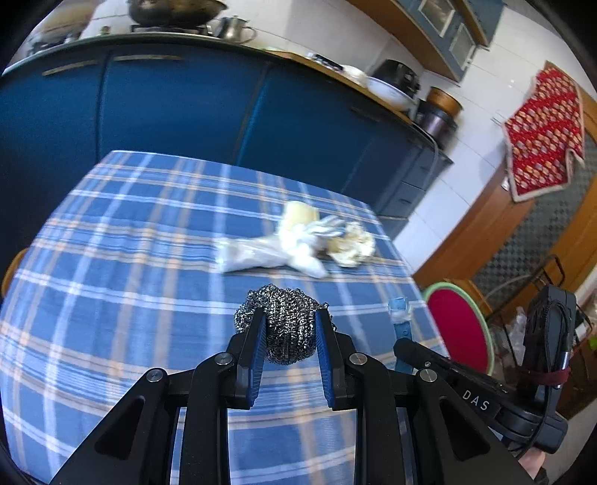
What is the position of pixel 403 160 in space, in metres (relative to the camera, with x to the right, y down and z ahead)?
(0.502, -0.434, 0.909)

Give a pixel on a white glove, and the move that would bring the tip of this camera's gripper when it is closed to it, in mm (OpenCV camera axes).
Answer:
[284,250], offset (-10, -40, 123)

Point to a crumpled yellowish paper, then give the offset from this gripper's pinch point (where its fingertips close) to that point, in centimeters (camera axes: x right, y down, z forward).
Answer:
(355, 246), offset (8.0, -4.6, 16.2)

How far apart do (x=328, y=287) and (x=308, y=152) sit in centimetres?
53.8

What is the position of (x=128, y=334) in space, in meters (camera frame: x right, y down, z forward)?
(-0.137, 0.066, 0.147)

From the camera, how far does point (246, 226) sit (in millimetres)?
296

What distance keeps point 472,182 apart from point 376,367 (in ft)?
4.82

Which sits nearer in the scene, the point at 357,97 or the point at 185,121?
the point at 185,121

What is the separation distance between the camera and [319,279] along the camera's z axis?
0.28 m

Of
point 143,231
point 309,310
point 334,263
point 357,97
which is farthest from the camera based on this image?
point 357,97

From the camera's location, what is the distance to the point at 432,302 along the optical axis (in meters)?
0.45

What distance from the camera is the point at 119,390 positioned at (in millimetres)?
112

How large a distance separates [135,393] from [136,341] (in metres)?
0.13

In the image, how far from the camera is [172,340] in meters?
0.16

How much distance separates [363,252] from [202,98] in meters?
0.48

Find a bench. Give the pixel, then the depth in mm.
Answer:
[112,261], 182 mm

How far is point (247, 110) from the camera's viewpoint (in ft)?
1.59

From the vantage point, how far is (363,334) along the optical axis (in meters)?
0.24

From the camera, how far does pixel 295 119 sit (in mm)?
560

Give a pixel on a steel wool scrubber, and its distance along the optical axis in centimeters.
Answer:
(289, 321), 11.2 centimeters

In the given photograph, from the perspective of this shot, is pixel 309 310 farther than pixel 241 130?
No

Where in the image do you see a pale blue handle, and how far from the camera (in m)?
(403, 321), 0.181 m
